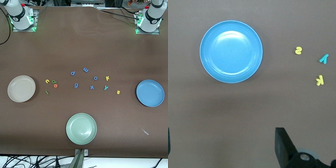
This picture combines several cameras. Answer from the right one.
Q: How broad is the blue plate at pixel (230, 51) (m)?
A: roughly 0.198 metres
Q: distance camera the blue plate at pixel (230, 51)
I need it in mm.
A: roughly 577 millimetres
